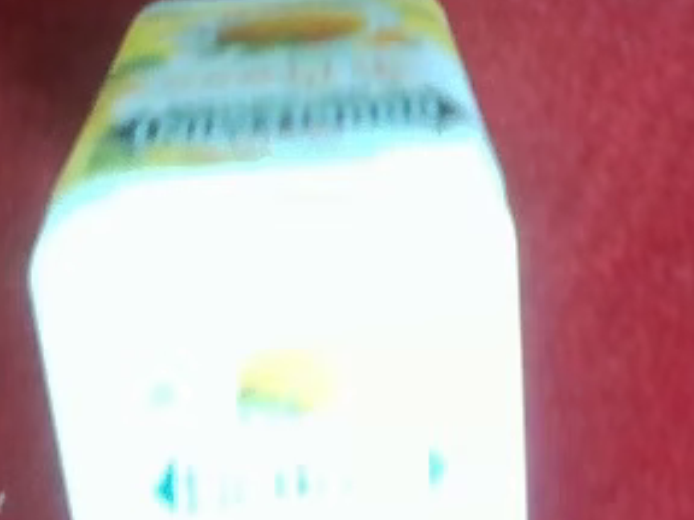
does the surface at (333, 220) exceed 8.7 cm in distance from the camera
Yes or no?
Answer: Yes.
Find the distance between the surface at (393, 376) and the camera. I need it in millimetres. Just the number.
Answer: 132
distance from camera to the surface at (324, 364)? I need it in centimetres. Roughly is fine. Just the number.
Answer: 13
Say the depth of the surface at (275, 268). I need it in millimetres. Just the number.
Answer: 128
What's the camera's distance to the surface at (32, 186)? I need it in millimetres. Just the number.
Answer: 211
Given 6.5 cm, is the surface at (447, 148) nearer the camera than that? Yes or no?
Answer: No.
